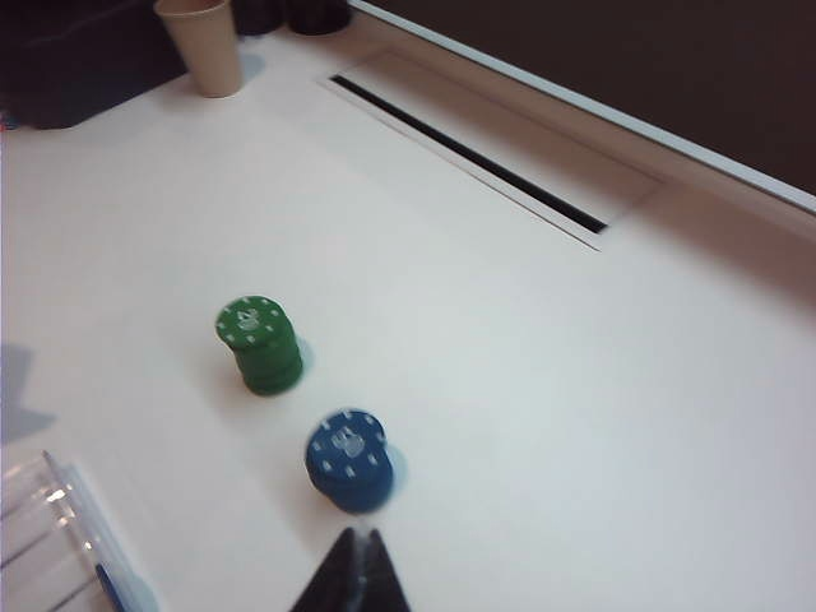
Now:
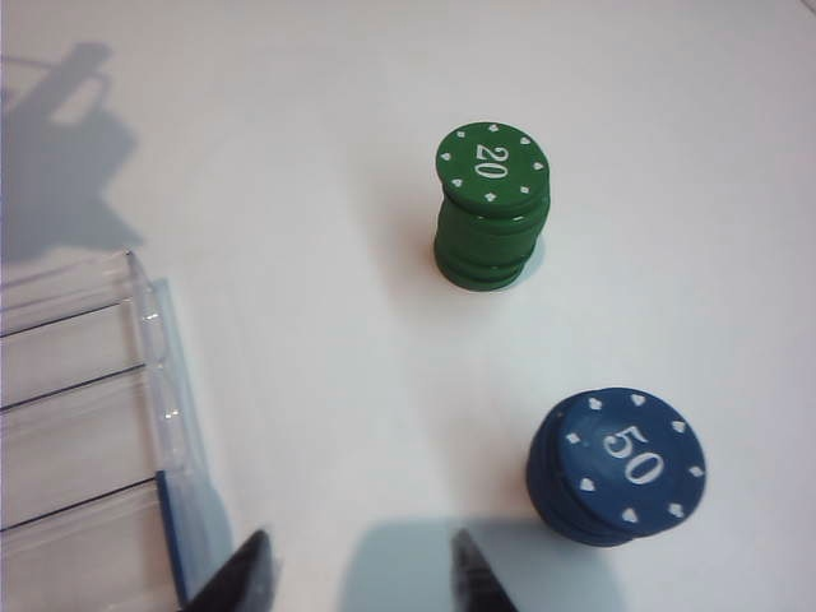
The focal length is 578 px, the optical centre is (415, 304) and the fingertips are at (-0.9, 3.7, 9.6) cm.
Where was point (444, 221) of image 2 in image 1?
[240, 362]
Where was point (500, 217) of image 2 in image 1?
[262, 346]
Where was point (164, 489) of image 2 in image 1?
[104, 575]
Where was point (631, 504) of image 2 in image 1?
[351, 466]
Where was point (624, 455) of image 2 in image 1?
[343, 445]
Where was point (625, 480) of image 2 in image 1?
[346, 457]
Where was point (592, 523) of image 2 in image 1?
[338, 486]
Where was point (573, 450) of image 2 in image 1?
[318, 454]
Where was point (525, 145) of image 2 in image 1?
[265, 303]
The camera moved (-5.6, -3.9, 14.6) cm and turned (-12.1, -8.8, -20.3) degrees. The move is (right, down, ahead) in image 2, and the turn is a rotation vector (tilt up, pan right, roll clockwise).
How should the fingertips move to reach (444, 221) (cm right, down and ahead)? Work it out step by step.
Match in image 1: (240, 362)
Lens distortion: small
Corrected for the turn = (240, 362) rotated by (12.1, 8.8, 20.3) degrees = (343, 194)
Shift in x = 343 - 444 = -101 px
Pixels from centre = 343 - 415 = -72 px
Depth = (focal length * move right - pixels from centre * move ahead) / shift = (578 * (-5.6) - (-72) * 14.6) / (-101) = (-3236.8 - (-1051.2)) / (-101) = -2185.6 / (-101) = 21.6 cm
Right of the camera = (x - centre x) * depth / focal length = (444 - 415) * 21.6 / 578 = 1.1 cm
Down from the camera = (y - centre y) * depth / focal length = (221 - 304) * 21.6 / 578 = -3.1 cm
Offset = (right, down, depth) - fingertips = (1.1, -3.1, 21.6) - (-0.9, 3.7, 9.6) = (2.0, -6.8, 12.0) cm
Would the fingertips close on that exact spot? no
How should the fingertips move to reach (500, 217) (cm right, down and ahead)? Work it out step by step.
Match in image 1: (262, 346)
Lens distortion: small
Corrected for the turn = (262, 346) rotated by (12.1, 8.8, 20.3) degrees = (367, 186)
Shift in x = 367 - 500 = -133 px
Pixels from centre = 367 - 415 = -48 px
Depth = (focal length * move right - pixels from centre * move ahead) / shift = (578 * (-5.6) - (-48) * 14.6) / (-133) = (-3236.8 - (-700.8)) / (-133) = -2536 / (-133) = 19.1 cm
Right of the camera = (x - centre x) * depth / focal length = (500 - 415) * 19.1 / 578 = 2.8 cm
Down from the camera = (y - centre y) * depth / focal length = (217 - 304) * 19.1 / 578 = -2.9 cm
Offset = (right, down, depth) - fingertips = (2.8, -2.9, 19.1) - (-0.9, 3.7, 9.6) = (3.7, -6.6, 9.5) cm
Would the fingertips close on that exact spot? no
